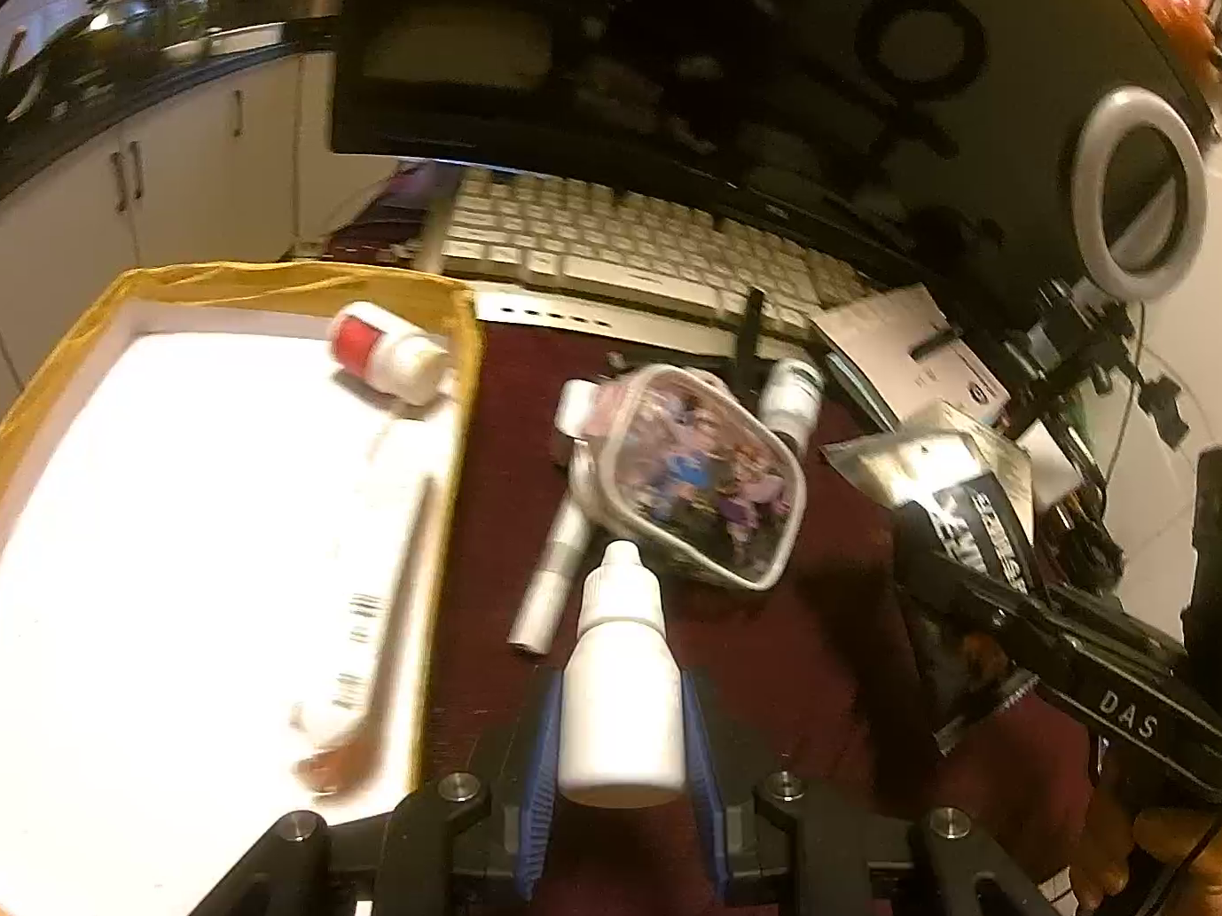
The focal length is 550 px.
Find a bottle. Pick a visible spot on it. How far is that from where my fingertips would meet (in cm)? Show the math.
Where the fingertips would meet: pixel (620, 680), depth ≈ 13.1 cm
Bottle: pixel (621, 732), depth ≈ 10.3 cm
Forward = object depth − fingertip depth = 10.3 − 13.1 = -2.8 cm
Right of the fingertips ≈ 0.0 cm
Down from the fingertips ≈ 0.3 cm
Distance = √(forward² + right² + down²) = √((-2.8)² + 0.0² + 0.3²) = 2.8 cm
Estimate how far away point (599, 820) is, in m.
0.166
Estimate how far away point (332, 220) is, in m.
1.293
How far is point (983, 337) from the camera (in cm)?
41.3
